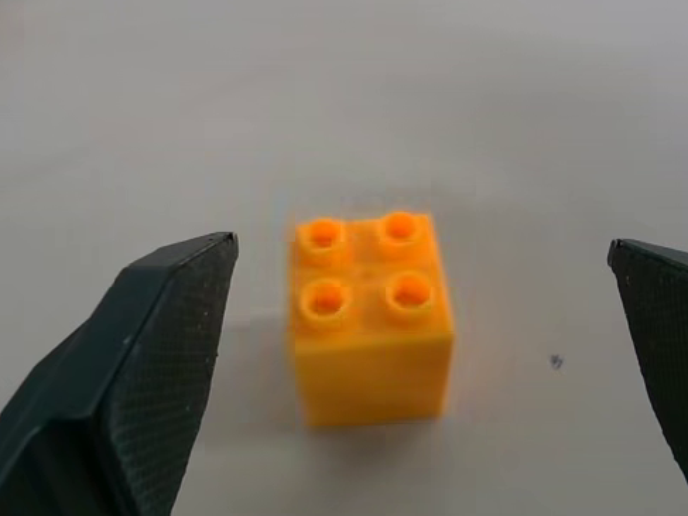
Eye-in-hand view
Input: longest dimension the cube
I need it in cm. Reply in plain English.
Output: A ruler laid along the cube would read about 4.9 centimeters.
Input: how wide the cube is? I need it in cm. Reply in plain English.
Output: The cube has a width of 3.3 centimeters.
